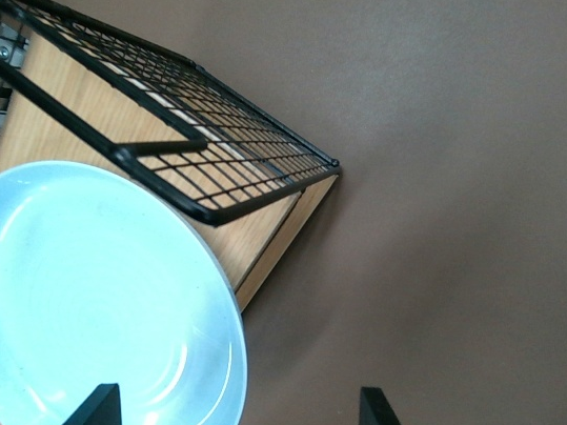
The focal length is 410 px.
After going 10 centimeters forward, am I still short of the plate located at (x=80, y=285)? Return a boolean.
Answer: false
hmm, the plate located at (x=80, y=285)... left of my hand or right?
Answer: left
Vertical misalignment, gripper frame, to the plate located at (x=80, y=285): how much and which way?
Answer: up: 3.1 centimeters
